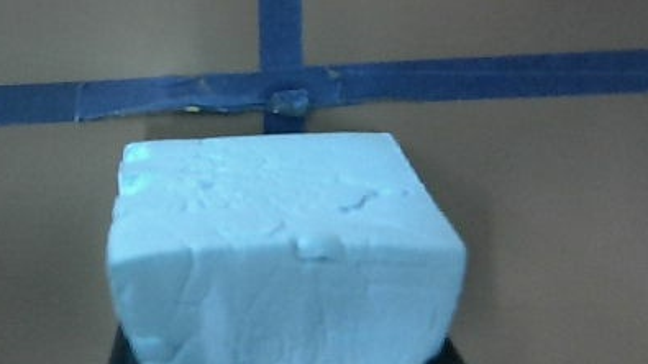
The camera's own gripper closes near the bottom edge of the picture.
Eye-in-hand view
Q: What distance lies between the block @ (287, 266) and the tips of the gripper?
1) 48 mm 2) 137 mm 3) 28 mm 4) 81 mm
A: 1) 48 mm
